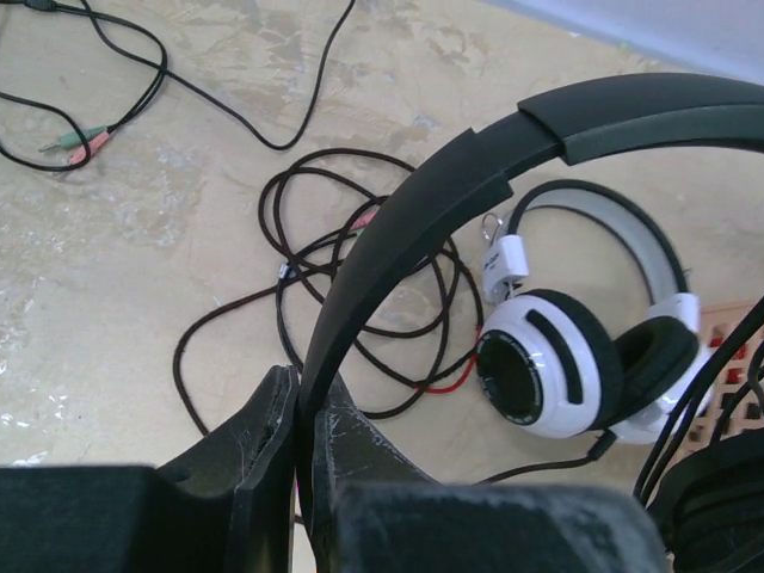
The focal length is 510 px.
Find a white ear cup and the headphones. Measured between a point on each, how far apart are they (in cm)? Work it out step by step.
White ear cup: pixel (558, 418), depth: about 31.8 cm
Headphones: pixel (572, 381), depth: about 30.8 cm
Gap in the image plane: about 2.5 cm
Depth gap = 31.8 - 30.8 = 1.0 cm
Straight-line distance = sqrt(gap in the image plane^2 + depth gap^2) = sqrt(2.5^2 + 1.0^2) = 2.7 cm
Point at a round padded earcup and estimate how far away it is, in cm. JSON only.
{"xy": [597, 337], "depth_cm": 31.3}
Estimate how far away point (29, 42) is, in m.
0.368
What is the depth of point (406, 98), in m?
0.431
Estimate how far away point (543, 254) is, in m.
0.429
